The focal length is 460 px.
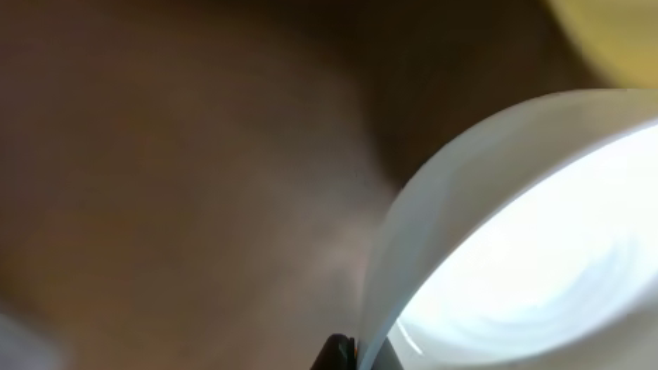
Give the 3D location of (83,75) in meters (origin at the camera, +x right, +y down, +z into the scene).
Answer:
(-0.088, -0.039, 0.171)

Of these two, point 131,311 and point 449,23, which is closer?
point 449,23

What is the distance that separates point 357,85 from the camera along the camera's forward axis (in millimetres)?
163

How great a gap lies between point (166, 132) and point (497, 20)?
124 millimetres

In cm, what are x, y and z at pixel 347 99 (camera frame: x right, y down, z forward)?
(0.7, -3.1, 16.5)

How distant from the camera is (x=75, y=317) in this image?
0.692 feet

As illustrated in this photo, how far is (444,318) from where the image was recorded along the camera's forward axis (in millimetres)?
142

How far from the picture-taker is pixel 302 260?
19.0cm

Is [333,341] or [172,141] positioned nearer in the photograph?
[333,341]

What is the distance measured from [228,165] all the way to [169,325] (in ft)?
0.28

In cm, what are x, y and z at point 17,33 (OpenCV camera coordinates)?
(-10.9, -5.3, 16.8)

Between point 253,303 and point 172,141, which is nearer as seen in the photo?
point 172,141

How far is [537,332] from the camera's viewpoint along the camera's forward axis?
0.14 metres

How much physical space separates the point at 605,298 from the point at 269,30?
14.3cm

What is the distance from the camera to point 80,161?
7.19 inches

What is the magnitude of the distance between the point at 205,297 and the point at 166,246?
1.11 inches

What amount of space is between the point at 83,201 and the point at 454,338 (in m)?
0.15

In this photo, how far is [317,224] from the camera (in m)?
0.18

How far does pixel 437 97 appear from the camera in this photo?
16.1 centimetres

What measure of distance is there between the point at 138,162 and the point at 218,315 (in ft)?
0.25

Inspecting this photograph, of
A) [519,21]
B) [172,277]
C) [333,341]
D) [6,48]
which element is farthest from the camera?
[172,277]

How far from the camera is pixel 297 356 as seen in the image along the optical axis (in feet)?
0.68

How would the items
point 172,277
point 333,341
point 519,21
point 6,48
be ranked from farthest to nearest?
point 172,277, point 6,48, point 519,21, point 333,341
